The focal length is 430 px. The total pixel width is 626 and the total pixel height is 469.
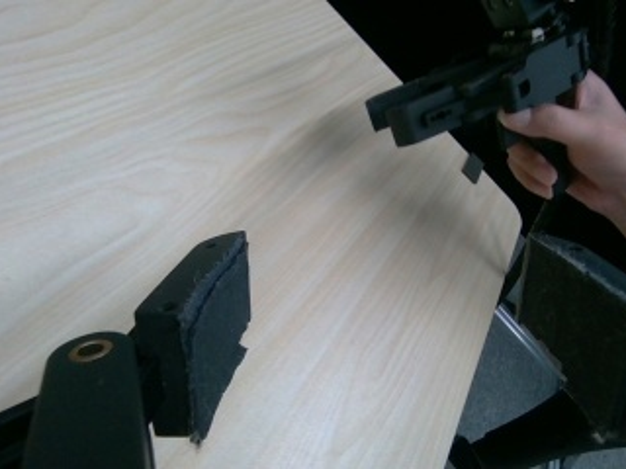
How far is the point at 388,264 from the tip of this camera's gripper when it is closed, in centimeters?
20.5

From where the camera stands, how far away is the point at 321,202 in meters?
0.31

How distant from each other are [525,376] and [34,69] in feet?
4.77

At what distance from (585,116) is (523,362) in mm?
1292

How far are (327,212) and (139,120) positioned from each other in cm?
13.4

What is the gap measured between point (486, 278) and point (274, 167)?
21.2 centimetres

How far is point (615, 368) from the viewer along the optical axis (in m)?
0.07

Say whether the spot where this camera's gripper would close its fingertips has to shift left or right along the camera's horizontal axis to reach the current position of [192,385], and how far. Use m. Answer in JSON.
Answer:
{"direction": "left", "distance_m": 0.039}

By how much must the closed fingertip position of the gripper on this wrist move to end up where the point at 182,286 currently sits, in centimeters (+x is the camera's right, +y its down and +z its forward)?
(-4.2, 0.2, -3.6)

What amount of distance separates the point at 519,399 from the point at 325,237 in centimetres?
123.5

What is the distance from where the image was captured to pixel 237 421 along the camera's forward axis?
0.21m

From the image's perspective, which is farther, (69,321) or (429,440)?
(429,440)

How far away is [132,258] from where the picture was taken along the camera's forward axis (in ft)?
0.73

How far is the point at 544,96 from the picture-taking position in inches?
9.24

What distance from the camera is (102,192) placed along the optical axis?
0.759 ft

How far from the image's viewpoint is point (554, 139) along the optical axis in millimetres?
259

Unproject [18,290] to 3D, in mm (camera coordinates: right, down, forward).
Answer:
(-126, 24, 192)

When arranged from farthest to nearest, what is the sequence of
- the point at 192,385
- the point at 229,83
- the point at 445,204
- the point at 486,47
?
the point at 445,204 → the point at 229,83 → the point at 486,47 → the point at 192,385

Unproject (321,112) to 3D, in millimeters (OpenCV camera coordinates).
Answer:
(8, -104, 361)

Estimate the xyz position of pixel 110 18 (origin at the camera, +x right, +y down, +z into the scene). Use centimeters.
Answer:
(-13.3, -14.3, 29.1)

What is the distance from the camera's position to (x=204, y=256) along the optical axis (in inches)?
3.45

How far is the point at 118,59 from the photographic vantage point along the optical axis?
0.914 ft

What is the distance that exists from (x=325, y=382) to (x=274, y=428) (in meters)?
0.04

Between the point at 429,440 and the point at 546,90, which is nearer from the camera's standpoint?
the point at 546,90

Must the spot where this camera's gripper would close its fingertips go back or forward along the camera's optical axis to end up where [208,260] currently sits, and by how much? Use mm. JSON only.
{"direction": "back", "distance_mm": 27}

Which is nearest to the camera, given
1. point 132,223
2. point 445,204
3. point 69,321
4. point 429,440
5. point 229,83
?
point 69,321

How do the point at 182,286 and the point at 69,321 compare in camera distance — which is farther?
the point at 69,321
